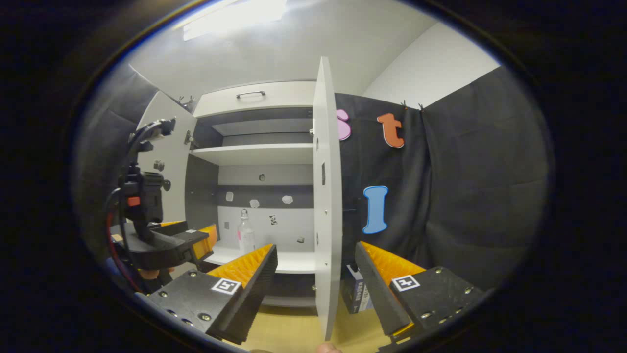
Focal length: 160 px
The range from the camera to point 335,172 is 19.3 cm.
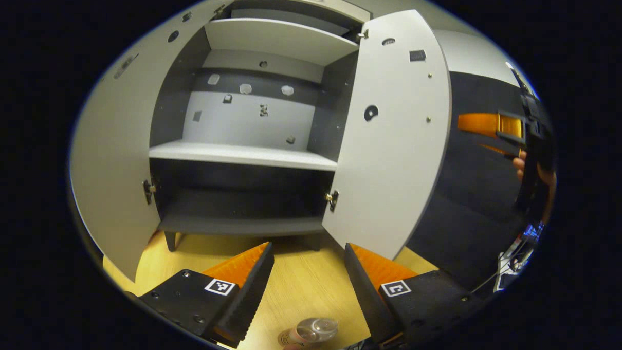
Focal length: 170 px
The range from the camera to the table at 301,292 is 29.6 cm.
